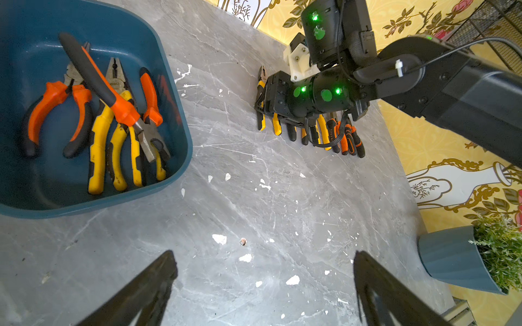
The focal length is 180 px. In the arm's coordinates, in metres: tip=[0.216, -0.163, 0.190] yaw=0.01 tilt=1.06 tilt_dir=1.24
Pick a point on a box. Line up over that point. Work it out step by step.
Box: pixel (121, 28)
Where the gripper would land: (190, 261)
Error right in the picture ≈ -0.153 m
Error up in the picture ≈ 0.275 m
Picture right, in the arm's axes = (cos(yaw), sin(yaw)) = (cos(0.01), sin(0.01)) = (1.000, 0.010)
Picture up, in the arm's axes = (-sin(yaw), cos(yaw)) = (-0.010, 1.000)
Move = error right × picture right + error up × picture up = -0.153 × (1.000, 0.010) + 0.275 × (-0.010, 1.000) = (-0.156, 0.273) m
Target = tip + move = (0.216, -0.163) + (-0.156, 0.273) = (0.060, 0.110) m
Length of the move = √((-0.156)² + 0.273²) = 0.314 m
Lined up before moving (within 0.02 m)? 0.314 ≥ 0.02, so no
